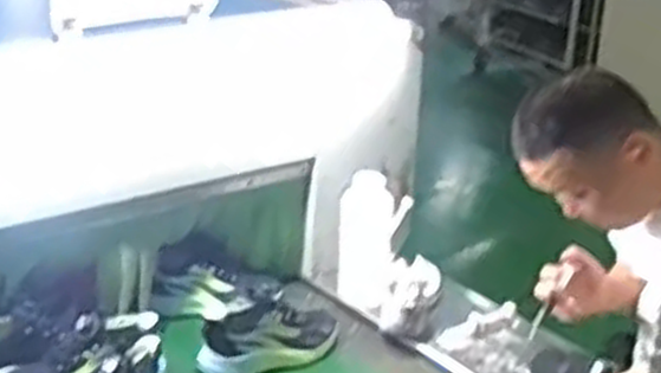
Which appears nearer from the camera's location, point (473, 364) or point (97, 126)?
point (97, 126)

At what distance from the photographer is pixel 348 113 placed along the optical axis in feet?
6.00

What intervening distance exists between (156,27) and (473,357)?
2.589 ft

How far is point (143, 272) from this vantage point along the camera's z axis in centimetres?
166.2

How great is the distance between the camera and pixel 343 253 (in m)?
1.83

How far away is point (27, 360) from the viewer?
61.11 inches

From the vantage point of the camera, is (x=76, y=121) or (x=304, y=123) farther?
(x=304, y=123)

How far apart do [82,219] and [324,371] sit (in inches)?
19.18

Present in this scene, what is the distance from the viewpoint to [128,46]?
4.945ft

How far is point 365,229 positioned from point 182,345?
0.41 m

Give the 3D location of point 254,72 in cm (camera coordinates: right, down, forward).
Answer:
(-13.5, -20.3, 168.4)

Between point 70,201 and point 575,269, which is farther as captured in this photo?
point 575,269

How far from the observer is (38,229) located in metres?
1.48

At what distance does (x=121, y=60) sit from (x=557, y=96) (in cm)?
68.2

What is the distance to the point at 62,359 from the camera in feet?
4.88

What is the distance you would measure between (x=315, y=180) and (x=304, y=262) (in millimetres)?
182

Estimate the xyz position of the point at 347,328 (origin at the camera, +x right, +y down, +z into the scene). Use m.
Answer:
(0.027, 0.259, 1.778)

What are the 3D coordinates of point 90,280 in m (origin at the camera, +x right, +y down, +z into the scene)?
(-0.407, 0.160, 1.579)

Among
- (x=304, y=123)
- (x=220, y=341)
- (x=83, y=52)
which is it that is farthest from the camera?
(x=304, y=123)

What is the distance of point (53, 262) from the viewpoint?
1.53 m

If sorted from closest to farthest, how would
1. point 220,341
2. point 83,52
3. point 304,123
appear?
point 83,52 → point 220,341 → point 304,123

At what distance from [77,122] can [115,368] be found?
0.39 m

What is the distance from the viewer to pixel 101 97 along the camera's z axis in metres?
1.50
